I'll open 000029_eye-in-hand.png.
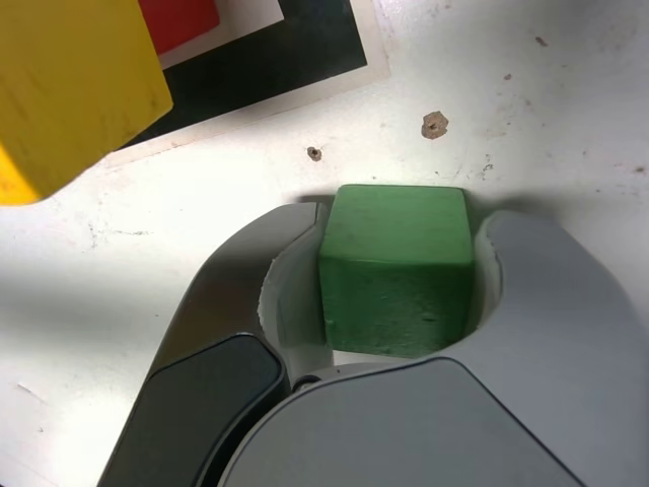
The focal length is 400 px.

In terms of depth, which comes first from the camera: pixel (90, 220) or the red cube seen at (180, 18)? the red cube seen at (180, 18)
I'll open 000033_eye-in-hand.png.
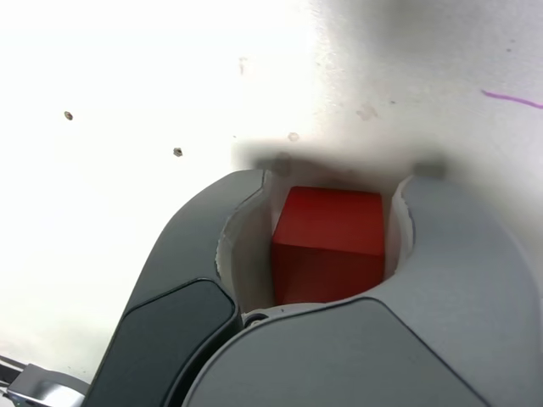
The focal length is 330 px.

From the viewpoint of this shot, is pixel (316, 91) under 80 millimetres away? nope
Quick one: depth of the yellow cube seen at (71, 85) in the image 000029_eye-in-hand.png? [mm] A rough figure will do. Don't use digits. sixty millimetres
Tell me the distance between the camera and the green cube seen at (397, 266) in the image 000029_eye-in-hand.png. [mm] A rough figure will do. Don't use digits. one hundred three millimetres
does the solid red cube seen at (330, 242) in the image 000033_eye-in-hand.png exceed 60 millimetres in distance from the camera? yep
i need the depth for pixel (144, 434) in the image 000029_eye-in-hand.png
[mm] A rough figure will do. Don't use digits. sixty-one millimetres
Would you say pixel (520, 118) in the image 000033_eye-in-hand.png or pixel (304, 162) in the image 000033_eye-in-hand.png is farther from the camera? pixel (304, 162) in the image 000033_eye-in-hand.png
